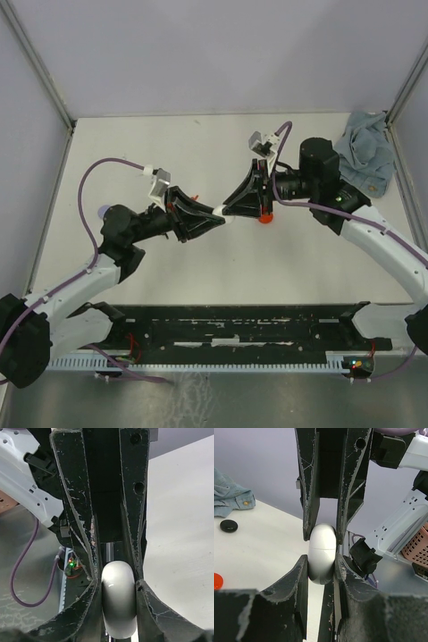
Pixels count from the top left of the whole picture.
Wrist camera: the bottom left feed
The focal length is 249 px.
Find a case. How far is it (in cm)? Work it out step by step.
Pixel: (118, 599)
Opposite edges: (118, 561), (118, 639)
Size in the image = 639 - 561 = 78 px
True size ~ 4.7 cm
Distance from the camera = focal length * true size / size in the image = 249 * 4.7 / 78 = 15.0 cm
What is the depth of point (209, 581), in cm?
45.0
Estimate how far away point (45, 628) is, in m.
0.080
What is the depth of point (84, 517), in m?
0.170
